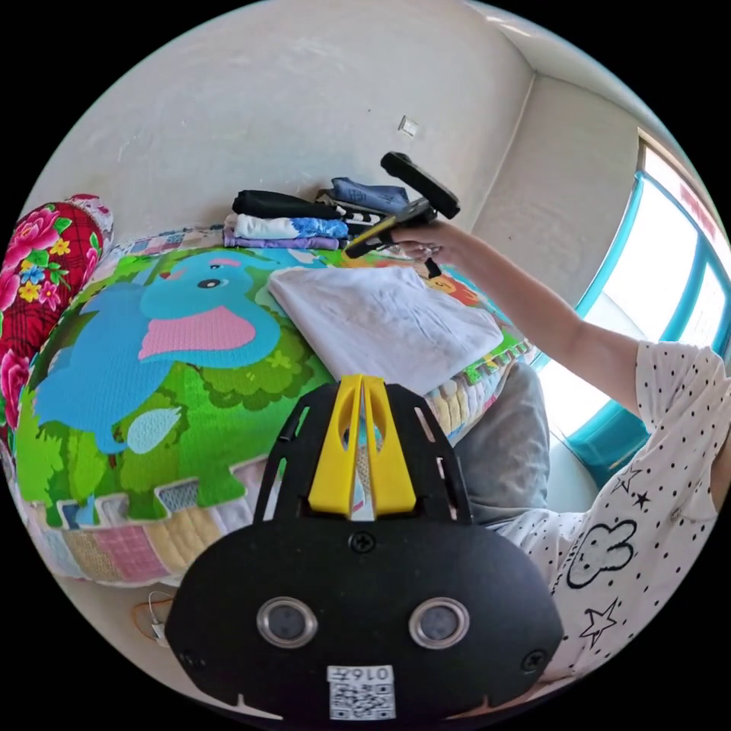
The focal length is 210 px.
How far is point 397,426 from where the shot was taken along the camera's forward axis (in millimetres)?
87

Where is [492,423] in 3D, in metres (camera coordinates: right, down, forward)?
(0.312, 0.132, 0.484)

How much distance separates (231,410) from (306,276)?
31.2 cm

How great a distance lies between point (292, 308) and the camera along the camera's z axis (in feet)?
1.10

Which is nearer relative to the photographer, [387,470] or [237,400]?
[387,470]

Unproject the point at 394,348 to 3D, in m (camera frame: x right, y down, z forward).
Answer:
(0.039, -0.038, 0.338)

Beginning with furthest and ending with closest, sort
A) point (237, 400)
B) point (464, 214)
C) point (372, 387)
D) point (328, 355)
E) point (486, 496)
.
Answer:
point (464, 214) → point (486, 496) → point (328, 355) → point (237, 400) → point (372, 387)

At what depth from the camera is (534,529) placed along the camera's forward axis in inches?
11.15

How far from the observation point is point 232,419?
0.644 feet

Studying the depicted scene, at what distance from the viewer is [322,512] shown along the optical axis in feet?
0.20

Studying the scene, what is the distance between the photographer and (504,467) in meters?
0.42

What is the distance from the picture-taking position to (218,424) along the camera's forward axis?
186mm

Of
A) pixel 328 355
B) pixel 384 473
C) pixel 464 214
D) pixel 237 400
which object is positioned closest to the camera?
pixel 384 473

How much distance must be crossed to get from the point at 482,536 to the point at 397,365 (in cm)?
27.6

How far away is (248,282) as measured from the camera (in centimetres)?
40.0

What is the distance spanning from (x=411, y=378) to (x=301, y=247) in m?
0.64

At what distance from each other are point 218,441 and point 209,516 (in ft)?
0.26

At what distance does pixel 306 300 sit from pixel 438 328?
262 mm

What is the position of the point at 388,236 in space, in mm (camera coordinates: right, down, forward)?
(30, -219, 306)

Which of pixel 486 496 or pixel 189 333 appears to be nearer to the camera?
pixel 189 333

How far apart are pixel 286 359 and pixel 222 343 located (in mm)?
100

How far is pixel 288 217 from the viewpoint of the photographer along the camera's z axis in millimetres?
579
